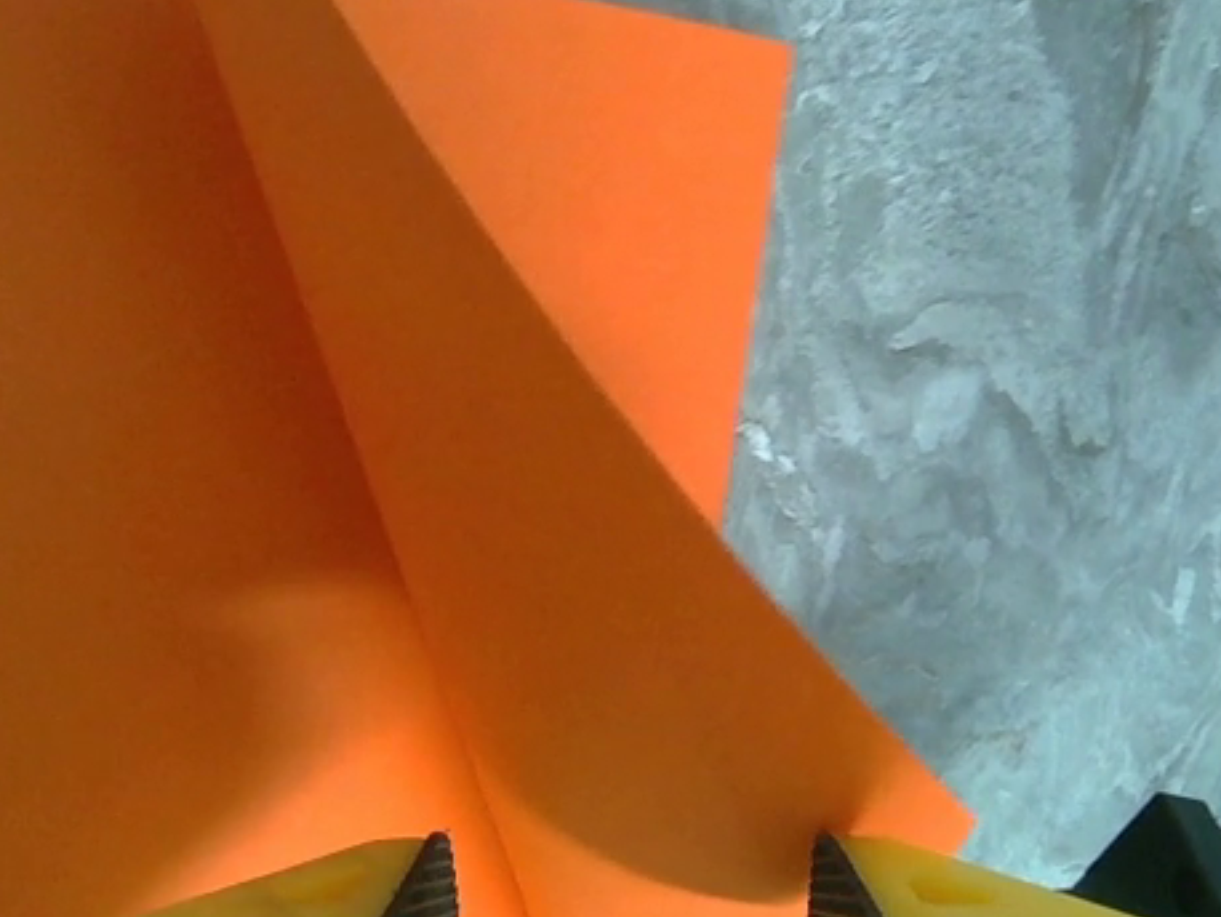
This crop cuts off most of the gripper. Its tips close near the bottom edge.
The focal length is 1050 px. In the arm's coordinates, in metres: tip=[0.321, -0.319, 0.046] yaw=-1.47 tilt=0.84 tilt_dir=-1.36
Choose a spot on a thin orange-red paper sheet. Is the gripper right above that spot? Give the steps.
Thin orange-red paper sheet: at (270, 297)
Where the gripper would land: (444, 773)
Error right in the picture ≈ -0.013 m
Error up in the picture ≈ 0.052 m
Picture right, in the arm's axes = (cos(yaw), sin(yaw)) = (cos(-1.47), sin(-1.47)) = (0.101, -0.995)
Picture up, in the arm's axes = (-sin(yaw), cos(yaw)) = (0.995, 0.101)
Move = error right × picture right + error up × picture up = -0.013 × (0.101, -0.995) + 0.052 × (0.995, 0.101) = (0.050, 0.018) m
New position = tip + move = (0.321, -0.319) + (0.050, 0.018) = (0.371, -0.301) m
Length of the move = √(0.050² + 0.018²) = 0.053 m
Lined up (within 0.02 m)? 0.053 ≥ 0.02, so no
